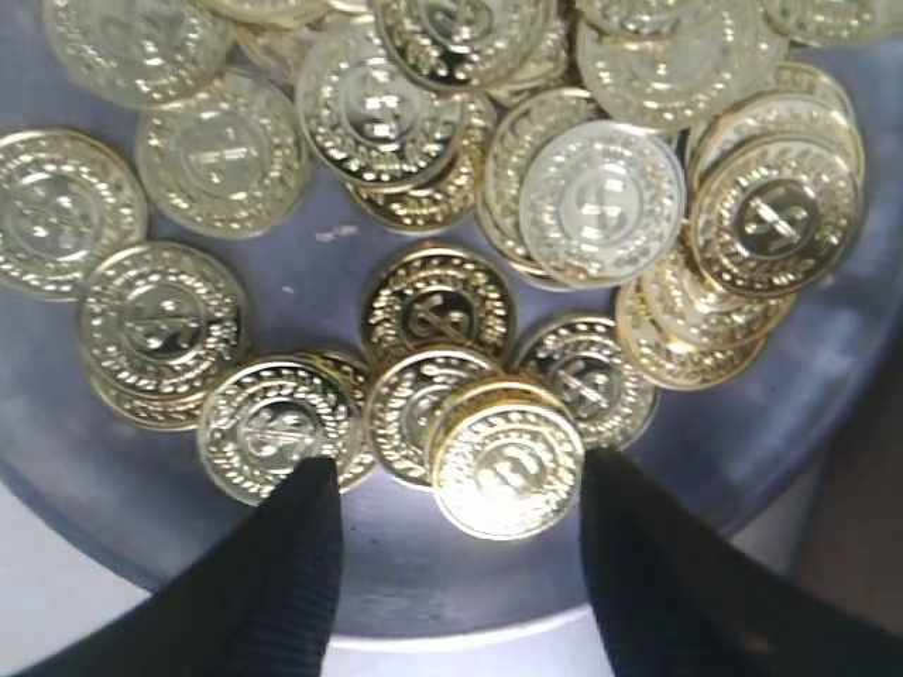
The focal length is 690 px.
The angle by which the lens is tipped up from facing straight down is 15 deg.
